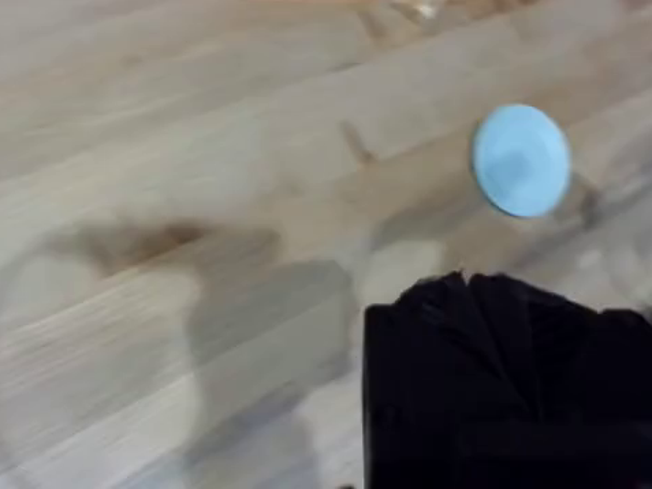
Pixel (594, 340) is 0.314 metres above the table.
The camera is 0.407 metres above the table.
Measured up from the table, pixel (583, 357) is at 0.316 metres.
